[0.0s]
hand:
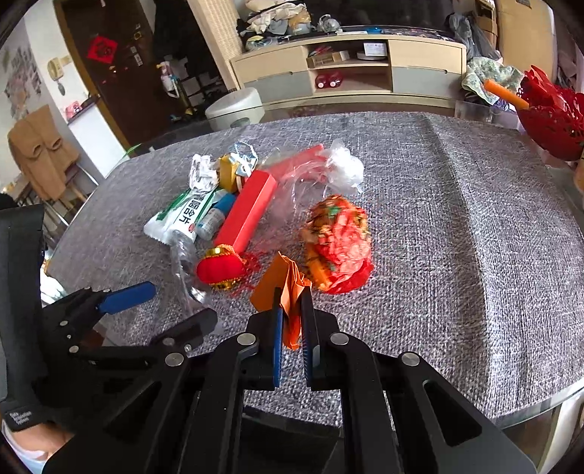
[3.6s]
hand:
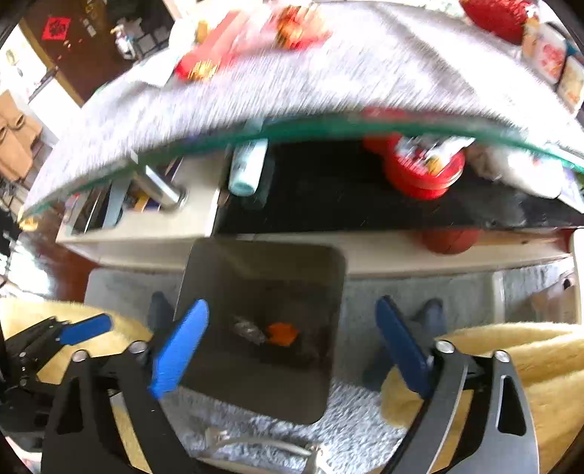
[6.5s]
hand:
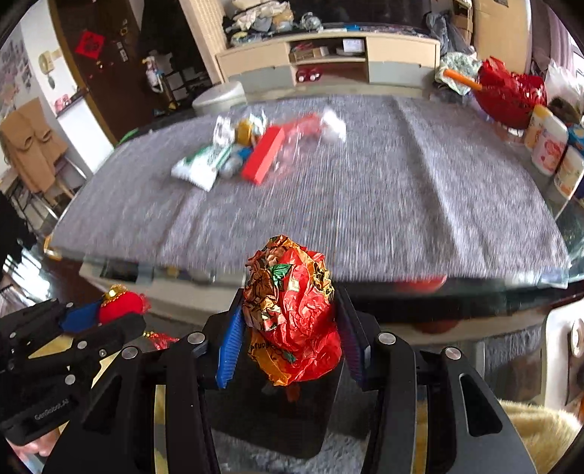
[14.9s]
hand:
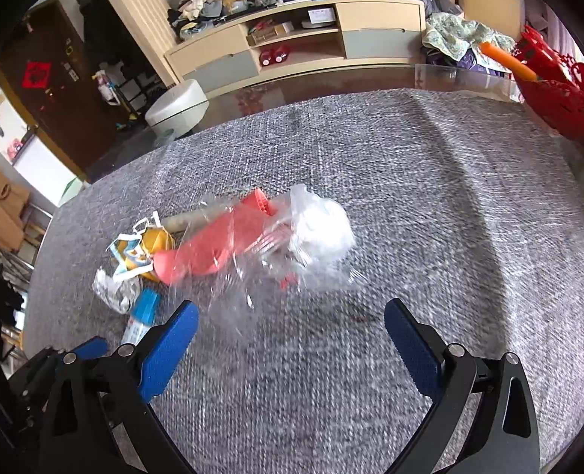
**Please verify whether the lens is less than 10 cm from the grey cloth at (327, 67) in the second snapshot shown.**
No.

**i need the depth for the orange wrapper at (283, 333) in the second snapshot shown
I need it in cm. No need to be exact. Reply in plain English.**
The depth of the orange wrapper at (283, 333) in the second snapshot shown is 22 cm.

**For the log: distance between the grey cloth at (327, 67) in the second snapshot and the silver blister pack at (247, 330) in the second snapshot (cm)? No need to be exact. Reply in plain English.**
The Euclidean distance from the grey cloth at (327, 67) in the second snapshot to the silver blister pack at (247, 330) in the second snapshot measures 25 cm.

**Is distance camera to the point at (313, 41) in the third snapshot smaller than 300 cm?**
Yes.

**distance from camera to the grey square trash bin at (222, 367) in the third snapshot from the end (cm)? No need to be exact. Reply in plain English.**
Measured from the camera, the grey square trash bin at (222, 367) in the third snapshot from the end is 21 cm away.

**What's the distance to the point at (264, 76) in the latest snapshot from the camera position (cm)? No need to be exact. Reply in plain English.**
Looking through the camera, the point at (264, 76) in the latest snapshot is about 111 cm away.

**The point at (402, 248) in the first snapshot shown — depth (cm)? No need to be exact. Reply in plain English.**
The camera depth at the point at (402, 248) in the first snapshot shown is 17 cm.

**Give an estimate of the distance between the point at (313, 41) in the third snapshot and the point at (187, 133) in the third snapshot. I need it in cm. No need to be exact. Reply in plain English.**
The point at (187, 133) in the third snapshot lies at a distance from the point at (313, 41) in the third snapshot of about 135 cm.

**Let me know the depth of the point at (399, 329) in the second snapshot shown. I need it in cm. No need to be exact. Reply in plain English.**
Measured from the camera, the point at (399, 329) in the second snapshot shown is 9 cm away.

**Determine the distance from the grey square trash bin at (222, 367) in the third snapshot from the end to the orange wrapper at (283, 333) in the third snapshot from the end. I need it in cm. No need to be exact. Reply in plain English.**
The distance from the grey square trash bin at (222, 367) in the third snapshot from the end to the orange wrapper at (283, 333) in the third snapshot from the end is 8 cm.

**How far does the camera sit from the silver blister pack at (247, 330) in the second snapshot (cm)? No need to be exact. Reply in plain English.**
In camera coordinates, the silver blister pack at (247, 330) in the second snapshot has a depth of 23 cm.

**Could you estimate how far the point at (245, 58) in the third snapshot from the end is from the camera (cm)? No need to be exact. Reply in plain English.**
From where the picture was taken, the point at (245, 58) in the third snapshot from the end is about 16 cm away.

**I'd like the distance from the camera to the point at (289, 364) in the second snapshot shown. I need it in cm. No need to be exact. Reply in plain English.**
Measured from the camera, the point at (289, 364) in the second snapshot shown is 20 cm away.

